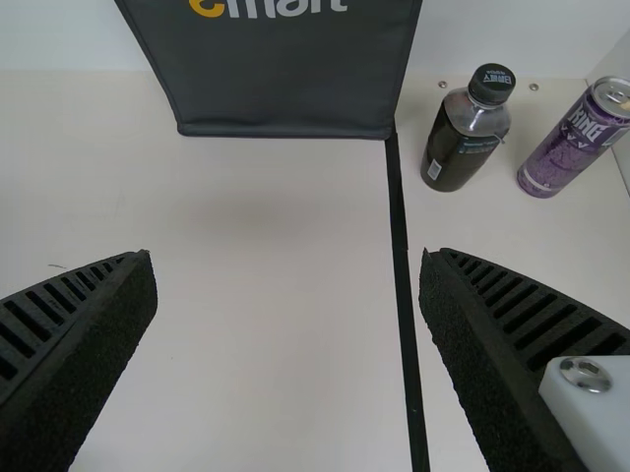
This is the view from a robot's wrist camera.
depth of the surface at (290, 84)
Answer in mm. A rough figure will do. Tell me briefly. The depth of the surface at (290, 84) is 466mm.
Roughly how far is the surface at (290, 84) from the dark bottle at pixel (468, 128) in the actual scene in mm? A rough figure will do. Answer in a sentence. The actual distance between the surface at (290, 84) and the dark bottle at pixel (468, 128) is close to 212mm.
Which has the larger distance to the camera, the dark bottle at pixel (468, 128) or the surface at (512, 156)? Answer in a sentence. Of the dark bottle at pixel (468, 128) and the surface at (512, 156), the one with the larger depth is the surface at (512, 156).
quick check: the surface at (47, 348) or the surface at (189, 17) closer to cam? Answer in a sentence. For the surface at (47, 348) versus the surface at (189, 17), closer to the camera is the surface at (47, 348).
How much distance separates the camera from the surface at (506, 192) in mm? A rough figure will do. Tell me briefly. From the lens, the surface at (506, 192) is about 511mm away.
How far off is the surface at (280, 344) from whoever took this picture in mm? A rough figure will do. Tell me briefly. The surface at (280, 344) lies at roughly 426mm from the camera.
